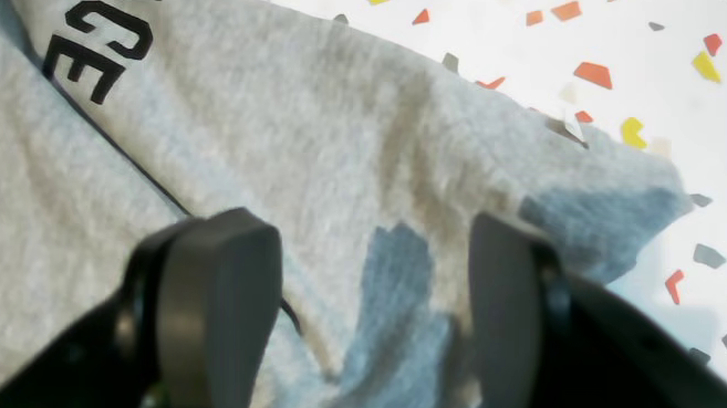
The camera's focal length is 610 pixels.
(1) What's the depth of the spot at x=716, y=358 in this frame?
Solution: It's roughly 20.4cm from the lens.
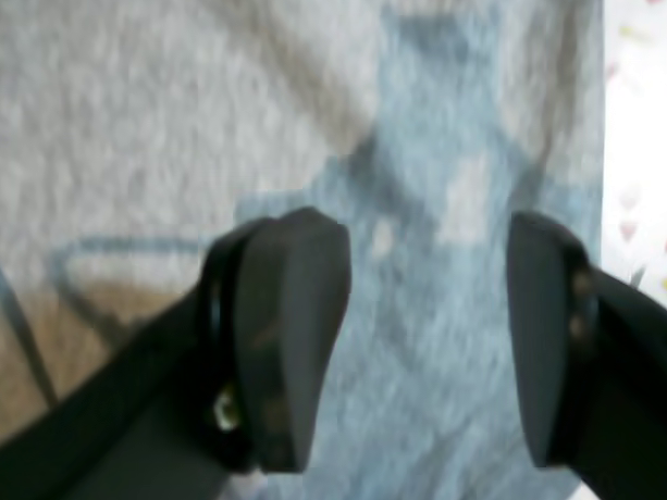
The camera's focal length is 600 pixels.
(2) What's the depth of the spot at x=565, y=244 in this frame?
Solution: It's roughly 8.5cm from the lens.
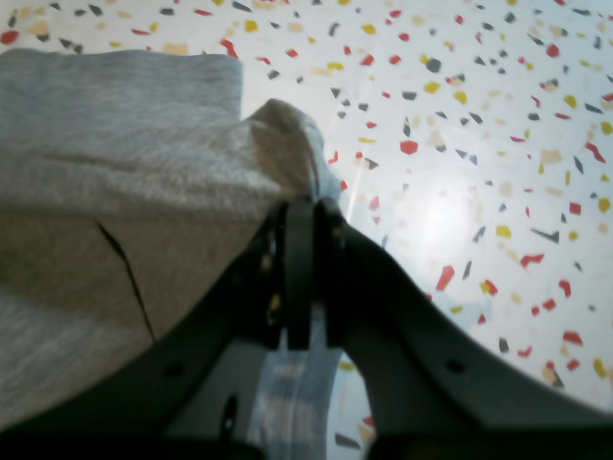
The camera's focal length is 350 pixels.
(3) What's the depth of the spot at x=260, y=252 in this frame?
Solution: It's roughly 8.9cm from the lens.
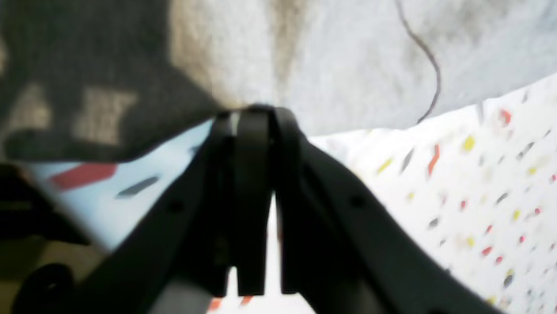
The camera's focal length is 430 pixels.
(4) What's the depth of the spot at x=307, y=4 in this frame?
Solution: It's roughly 14.7cm from the lens.
